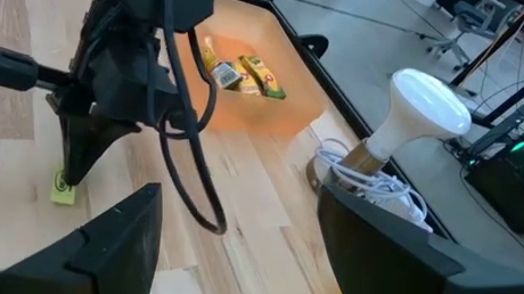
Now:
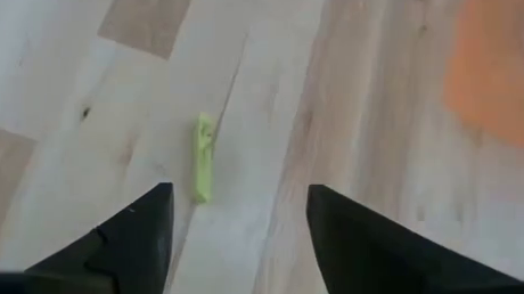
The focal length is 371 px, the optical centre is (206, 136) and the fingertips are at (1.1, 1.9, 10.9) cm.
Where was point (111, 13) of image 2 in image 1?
out of view
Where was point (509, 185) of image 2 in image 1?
[242, 149]
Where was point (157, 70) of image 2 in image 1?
[30, 146]
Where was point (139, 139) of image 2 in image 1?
[37, 185]
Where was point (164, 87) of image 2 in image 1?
[39, 154]
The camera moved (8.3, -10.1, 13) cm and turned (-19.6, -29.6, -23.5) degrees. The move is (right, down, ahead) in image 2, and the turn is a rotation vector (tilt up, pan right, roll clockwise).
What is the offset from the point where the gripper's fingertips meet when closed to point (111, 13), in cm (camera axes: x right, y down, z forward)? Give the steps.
Same point in image 1: out of view, so can't triangulate
Depth ~ 23.5 cm
Right of the camera = (x - centre x) * depth / focal length = (111 - 206) * 23.5 / 371 = -6.0 cm
Down from the camera = (y - centre y) * depth / focal length = (13 - 136) * 23.5 / 371 = -7.8 cm
Offset = (right, down, depth) - fingertips = (-6.0, -7.8, 23.5) - (1.1, 1.9, 10.9) = (-7.1, -9.7, 12.6) cm
If I closed now, would that point be between the fingertips? no
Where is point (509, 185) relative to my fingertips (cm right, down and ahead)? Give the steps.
Same point in image 1: (242, 149)
Lens distortion: small
With the camera's turn undone = (242, 149) rotated by (19.6, 29.6, 23.5) degrees = (489, 72)
Parallax in y = 72 - 185 = -113 px
Pixels from centre = 72 - 136 = -64 px
Depth = (focal length * move down - pixels from centre * move ahead) / parallax = (371 * (-10.1) - (-64) * 13) / (-113) = (-3747.1 - (-832)) / (-113) = -2915.1 / (-113) = 25.8 cm
Right of the camera ~ 21.3 cm
Down from the camera ~ 3.4 cm
Offset = (right, down, depth) - fingertips = (21.3, 3.4, 25.8) - (1.1, 1.9, 10.9) = (20.2, 1.5, 14.9) cm
If I closed now, would that point be between the fingertips? no
